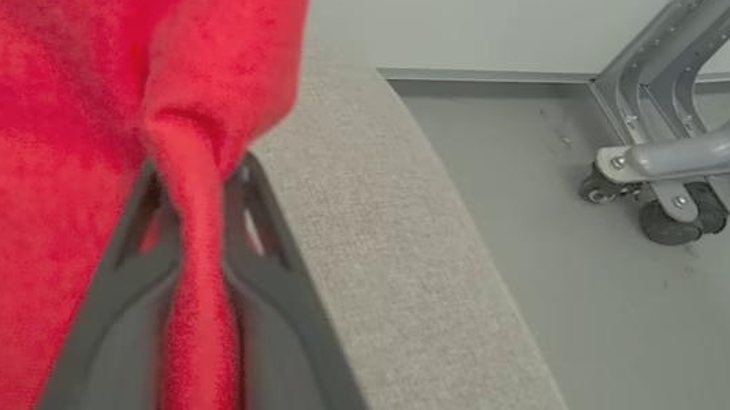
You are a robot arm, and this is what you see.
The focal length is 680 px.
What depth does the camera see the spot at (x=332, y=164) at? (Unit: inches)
about 12.5 inches
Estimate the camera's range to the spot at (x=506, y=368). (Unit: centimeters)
about 29.4 centimeters
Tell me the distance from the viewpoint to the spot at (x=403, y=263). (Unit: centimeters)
about 30.3 centimeters
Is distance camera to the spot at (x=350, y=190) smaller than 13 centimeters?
no
